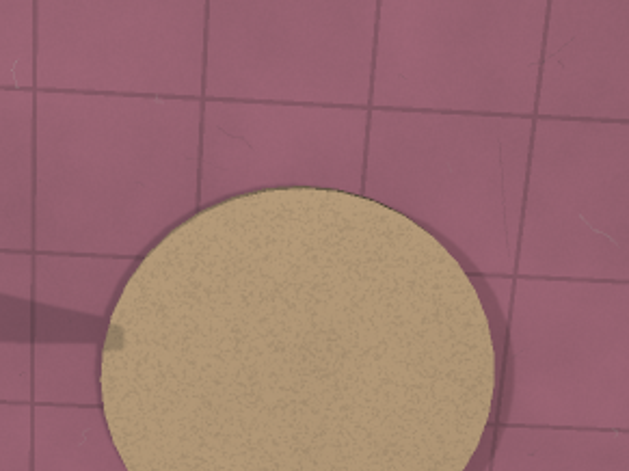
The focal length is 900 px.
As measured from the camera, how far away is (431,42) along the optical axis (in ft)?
0.716

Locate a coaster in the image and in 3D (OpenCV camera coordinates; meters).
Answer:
(297, 370), at (-0.004, 0.034, 0.230)

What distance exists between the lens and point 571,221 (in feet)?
0.761

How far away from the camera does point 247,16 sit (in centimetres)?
21.3

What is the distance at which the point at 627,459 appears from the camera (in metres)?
0.249

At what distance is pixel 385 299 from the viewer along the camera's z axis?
22.8 cm

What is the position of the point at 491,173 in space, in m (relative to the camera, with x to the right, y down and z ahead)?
(0.044, -0.015, 0.227)

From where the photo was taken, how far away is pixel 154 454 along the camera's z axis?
0.231 m

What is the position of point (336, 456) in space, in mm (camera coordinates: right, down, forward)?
(5, 58, 236)

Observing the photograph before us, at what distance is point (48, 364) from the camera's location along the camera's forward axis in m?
0.227

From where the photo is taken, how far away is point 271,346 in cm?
22.8
